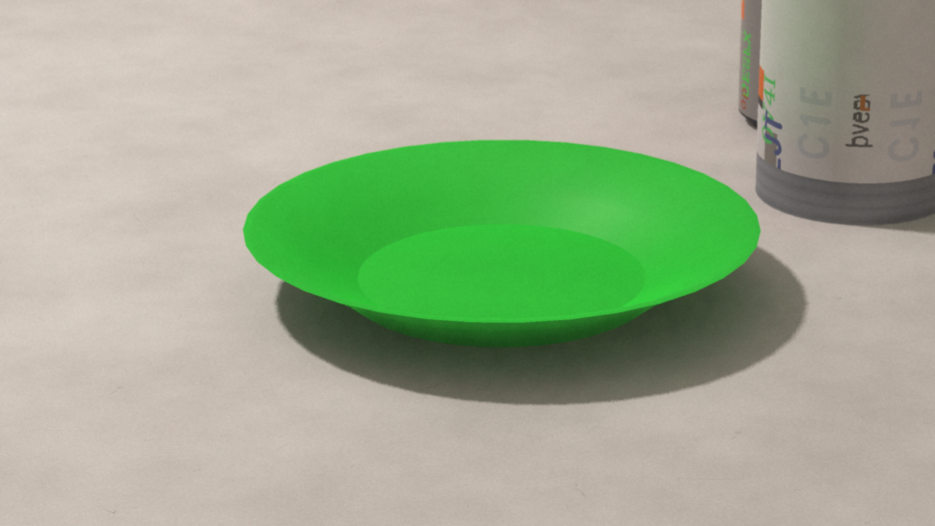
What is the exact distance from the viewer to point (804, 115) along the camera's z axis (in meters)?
0.843

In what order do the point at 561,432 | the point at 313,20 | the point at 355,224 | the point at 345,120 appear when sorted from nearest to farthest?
the point at 561,432
the point at 355,224
the point at 345,120
the point at 313,20

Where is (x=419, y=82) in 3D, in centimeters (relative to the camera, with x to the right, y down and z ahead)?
(-1.9, -7.1, 100.1)

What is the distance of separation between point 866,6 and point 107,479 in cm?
30.4

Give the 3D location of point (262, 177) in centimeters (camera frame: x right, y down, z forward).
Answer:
(-7.3, -3.0, 89.8)

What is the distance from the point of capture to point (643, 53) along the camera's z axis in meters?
1.036

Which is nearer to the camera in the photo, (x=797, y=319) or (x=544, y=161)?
(x=797, y=319)

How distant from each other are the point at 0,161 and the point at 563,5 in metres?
0.293

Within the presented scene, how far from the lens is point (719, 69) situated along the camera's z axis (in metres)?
1.014

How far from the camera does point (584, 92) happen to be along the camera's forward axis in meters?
0.988

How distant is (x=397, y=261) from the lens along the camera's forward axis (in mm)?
810

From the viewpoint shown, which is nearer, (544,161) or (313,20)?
(544,161)

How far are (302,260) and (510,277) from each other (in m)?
0.066

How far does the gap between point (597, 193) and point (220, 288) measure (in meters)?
0.133

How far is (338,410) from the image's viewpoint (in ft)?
2.344

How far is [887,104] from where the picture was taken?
32.82 inches

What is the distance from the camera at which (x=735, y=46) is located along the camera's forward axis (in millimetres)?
1044

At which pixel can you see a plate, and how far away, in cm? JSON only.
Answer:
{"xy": [501, 237], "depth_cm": 82.9}
